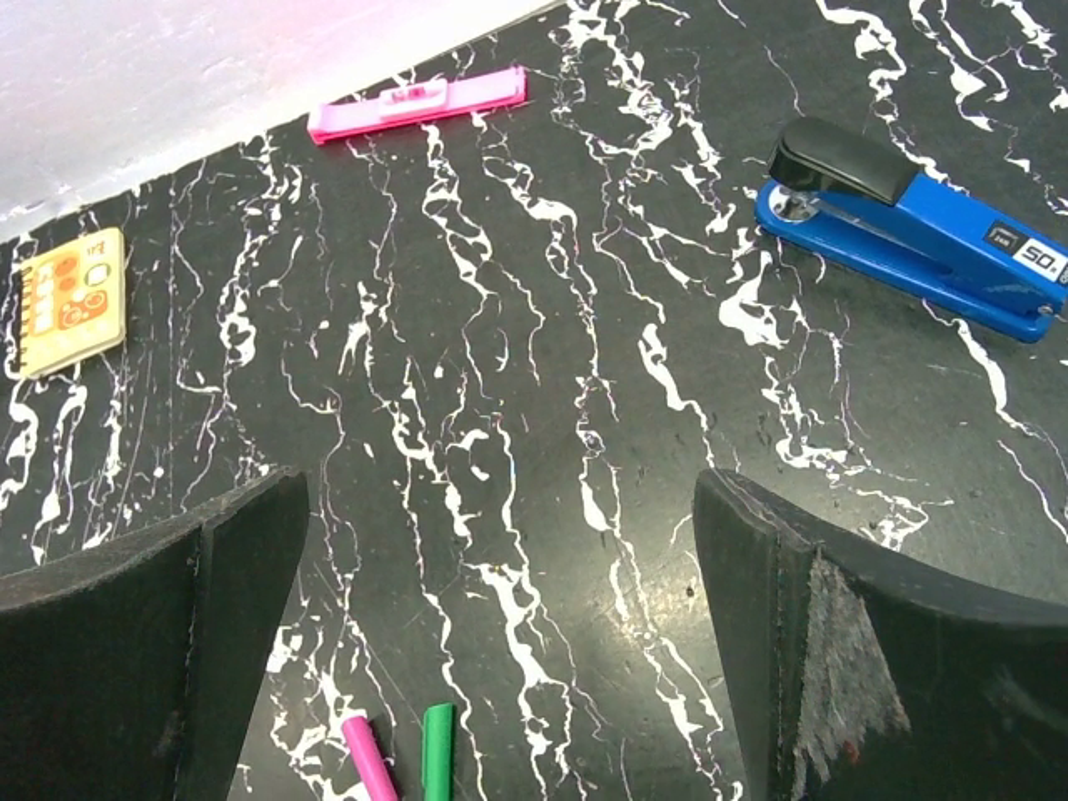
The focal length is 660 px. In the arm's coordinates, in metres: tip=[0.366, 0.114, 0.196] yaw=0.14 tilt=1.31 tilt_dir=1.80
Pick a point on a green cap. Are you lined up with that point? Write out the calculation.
Green cap: pixel (439, 716)
Spot straight below the gripper: (620, 590)
Offset right in the image ≈ -0.084 m
Offset up in the image ≈ -0.055 m
Image right, in the arm's axes = (cos(yaw), sin(yaw)) = (cos(0.14), sin(0.14)) = (0.990, 0.140)
Image up, in the arm's axes = (-sin(yaw), cos(yaw)) = (-0.140, 0.990)
Move = offset right × image right + offset up × image up = -0.084 × (0.990, 0.140) + (-0.055) × (-0.140, 0.990) = (-0.075, -0.066) m
Goal = tip + move = (0.366, 0.114) + (-0.075, -0.066) = (0.291, 0.048) m
Length of the move = √((-0.075)² + (-0.066)²) = 0.100 m
Lined up (within 0.02 m)? 0.100 ≥ 0.02, so no
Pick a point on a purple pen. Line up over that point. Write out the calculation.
Purple pen: pixel (357, 733)
Spot straight below the gripper: (620, 590)
Offset right in the image ≈ -0.124 m
Offset up in the image ≈ -0.061 m
Image right, in the arm's axes = (cos(yaw), sin(yaw)) = (cos(0.14), sin(0.14)) = (0.990, 0.140)
Image up, in the arm's axes = (-sin(yaw), cos(yaw)) = (-0.140, 0.990)
Move = offset right × image right + offset up × image up = -0.124 × (0.990, 0.140) + (-0.061) × (-0.140, 0.990) = (-0.114, -0.078) m
Goal = tip + move = (0.366, 0.114) + (-0.114, -0.078) = (0.252, 0.036) m
Length of the move = √((-0.114)² + (-0.078)²) = 0.138 m
Lined up to begin with (within 0.02 m)? 0.138 ≥ 0.02, so no
